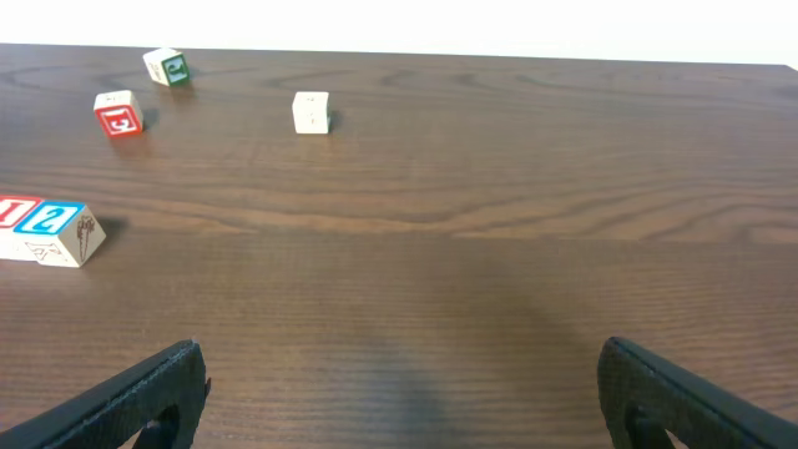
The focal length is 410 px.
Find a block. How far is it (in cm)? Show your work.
Pixel: (59, 231)
Endpoints: (37, 206), (85, 260)
Size in pixels = √((85 - 37)² + (260 - 206)²) = 72 px
Real size ≈ 4.5 cm
Depth = focal length × real size / size in pixels = 410 × 4.5 / 72 = 25.6 cm
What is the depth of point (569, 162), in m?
0.37
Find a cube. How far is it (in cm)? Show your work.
Pixel: (165, 60)
Endpoints: (148, 73), (185, 60)
Size in pixels = √((185 - 148)² + (73 - 60)²) = 39 px
Real size ≈ 4.3 cm
Depth = focal length × real size / size in pixels = 410 × 4.3 / 39 = 45.2 cm
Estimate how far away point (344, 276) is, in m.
0.27
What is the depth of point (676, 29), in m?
0.54
